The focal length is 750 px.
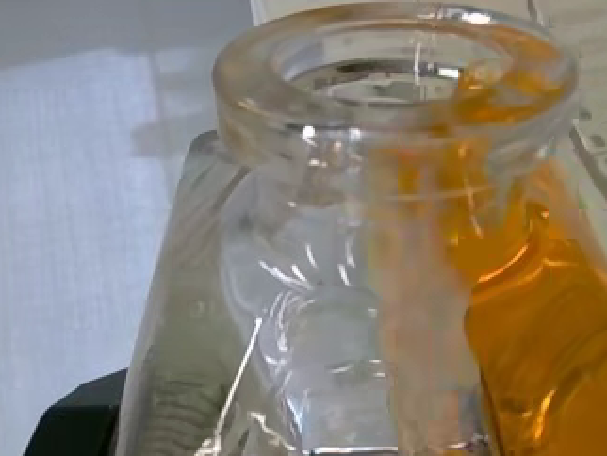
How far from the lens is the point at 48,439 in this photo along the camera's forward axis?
68 millimetres

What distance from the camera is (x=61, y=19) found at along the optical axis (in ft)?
2.599

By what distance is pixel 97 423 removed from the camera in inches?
2.72

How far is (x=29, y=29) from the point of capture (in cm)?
78.6

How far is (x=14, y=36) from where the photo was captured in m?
0.783

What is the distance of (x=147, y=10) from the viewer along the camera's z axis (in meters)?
0.802
